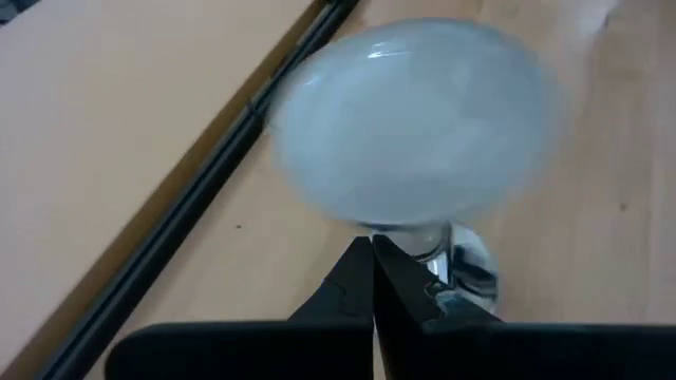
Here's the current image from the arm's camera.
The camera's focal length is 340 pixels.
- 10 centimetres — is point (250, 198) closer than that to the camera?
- No.
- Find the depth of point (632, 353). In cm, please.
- Around 3.6 centimetres.
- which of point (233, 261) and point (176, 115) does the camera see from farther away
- Point (176, 115).
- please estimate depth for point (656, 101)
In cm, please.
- Around 26.5 centimetres.
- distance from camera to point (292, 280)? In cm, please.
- Around 24.2 centimetres.
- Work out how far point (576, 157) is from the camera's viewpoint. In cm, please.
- Around 25.5 centimetres.
